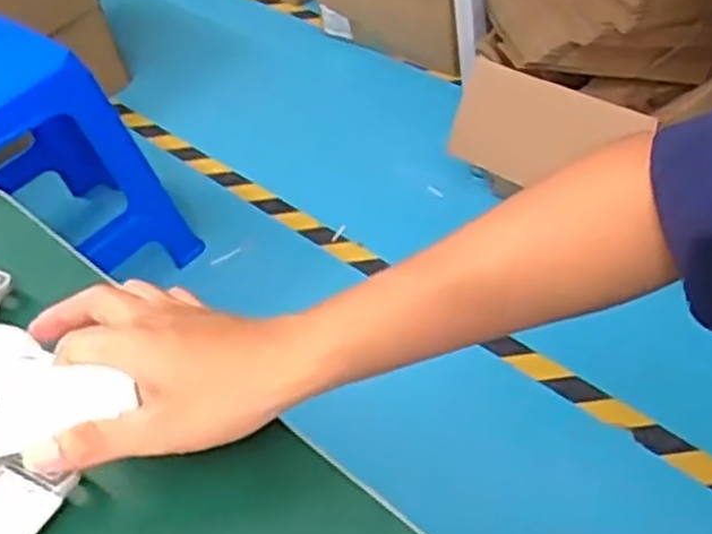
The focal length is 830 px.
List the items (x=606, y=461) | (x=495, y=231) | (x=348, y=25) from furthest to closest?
(x=348, y=25)
(x=606, y=461)
(x=495, y=231)

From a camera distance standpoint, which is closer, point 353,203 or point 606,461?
point 606,461

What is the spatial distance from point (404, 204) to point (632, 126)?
33.57 inches

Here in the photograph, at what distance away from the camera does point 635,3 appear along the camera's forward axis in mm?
1075

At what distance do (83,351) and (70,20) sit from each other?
1.560 m

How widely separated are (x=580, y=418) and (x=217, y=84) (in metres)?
1.171

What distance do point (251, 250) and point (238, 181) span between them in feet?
0.657

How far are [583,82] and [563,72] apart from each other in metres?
0.043

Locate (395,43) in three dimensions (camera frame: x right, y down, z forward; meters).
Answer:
(0.090, -0.502, 1.793)

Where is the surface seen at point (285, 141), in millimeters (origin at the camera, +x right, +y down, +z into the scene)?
(-166, -310, 2010)

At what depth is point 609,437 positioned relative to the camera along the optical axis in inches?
47.59

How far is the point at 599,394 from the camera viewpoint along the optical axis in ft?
4.083

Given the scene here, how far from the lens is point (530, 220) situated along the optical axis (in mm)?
416

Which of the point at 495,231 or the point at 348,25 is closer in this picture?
the point at 495,231

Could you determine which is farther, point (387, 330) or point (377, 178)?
point (377, 178)

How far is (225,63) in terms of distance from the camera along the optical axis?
1933 millimetres

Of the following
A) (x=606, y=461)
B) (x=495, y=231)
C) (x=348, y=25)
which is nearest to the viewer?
(x=495, y=231)

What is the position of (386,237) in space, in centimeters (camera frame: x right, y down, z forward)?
(7.9, -8.0, 201.0)

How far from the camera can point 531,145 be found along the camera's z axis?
4.092 ft

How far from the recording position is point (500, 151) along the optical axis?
128.2cm

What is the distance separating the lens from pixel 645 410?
121.0cm

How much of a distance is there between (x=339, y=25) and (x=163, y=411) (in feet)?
5.210

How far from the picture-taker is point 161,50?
75.25 inches
